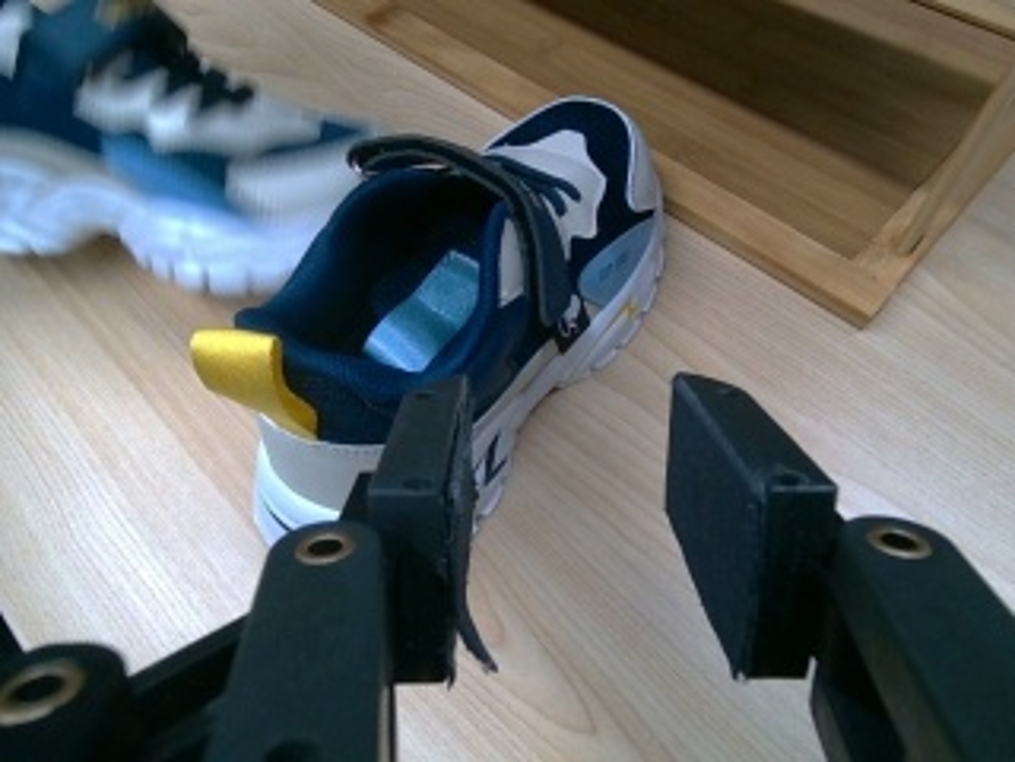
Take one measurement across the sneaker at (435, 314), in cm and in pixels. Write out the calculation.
Physical size ~ 21.2 cm
Endpoints: (259, 523), (612, 106)
Size in pixels = sqrt((612 - 259)**2 + (523 - 106)**2) = 546 px
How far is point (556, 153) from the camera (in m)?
0.270
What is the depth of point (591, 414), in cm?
26.9
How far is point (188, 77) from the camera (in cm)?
27.4
